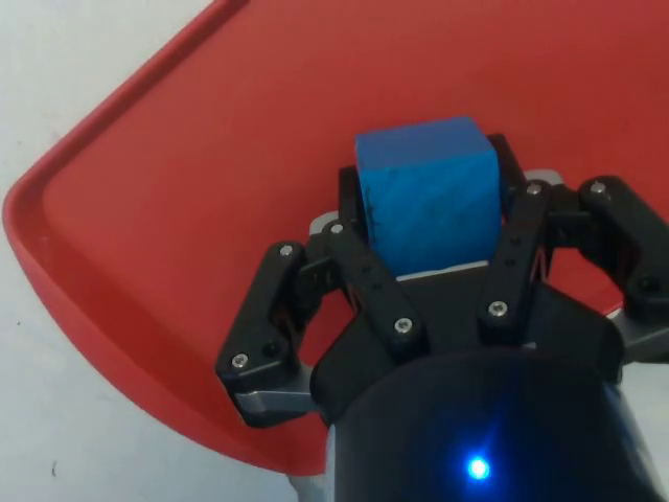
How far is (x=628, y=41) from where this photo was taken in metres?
0.297

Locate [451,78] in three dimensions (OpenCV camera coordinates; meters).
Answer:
(0.055, -0.088, 0.306)

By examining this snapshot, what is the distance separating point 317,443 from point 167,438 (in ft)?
0.329

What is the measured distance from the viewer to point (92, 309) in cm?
34.5

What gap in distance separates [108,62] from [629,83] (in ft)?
0.814

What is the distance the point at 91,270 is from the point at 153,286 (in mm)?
34

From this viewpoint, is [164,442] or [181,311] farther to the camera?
[164,442]

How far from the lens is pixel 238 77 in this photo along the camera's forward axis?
1.002 feet

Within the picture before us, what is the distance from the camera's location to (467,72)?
30.4cm

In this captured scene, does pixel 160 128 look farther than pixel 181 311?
No

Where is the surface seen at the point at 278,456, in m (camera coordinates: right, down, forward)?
(-0.037, 0.122, 0.402)

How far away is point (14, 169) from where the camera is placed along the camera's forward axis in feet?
1.082

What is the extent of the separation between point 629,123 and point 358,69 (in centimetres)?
13.7

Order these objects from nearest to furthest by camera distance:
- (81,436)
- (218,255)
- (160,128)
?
(160,128)
(218,255)
(81,436)

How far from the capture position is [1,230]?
34.7 cm

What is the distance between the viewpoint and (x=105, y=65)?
304 millimetres

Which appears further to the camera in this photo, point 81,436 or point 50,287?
point 81,436

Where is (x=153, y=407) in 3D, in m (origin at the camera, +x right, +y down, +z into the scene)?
(-0.106, 0.084, 0.369)

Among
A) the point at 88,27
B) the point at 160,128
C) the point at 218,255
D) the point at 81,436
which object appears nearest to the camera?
the point at 88,27

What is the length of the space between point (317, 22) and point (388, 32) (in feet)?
0.109

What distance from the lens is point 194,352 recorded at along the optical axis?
1.256ft

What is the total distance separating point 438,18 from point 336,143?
0.075 metres

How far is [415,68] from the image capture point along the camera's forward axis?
30.3 cm
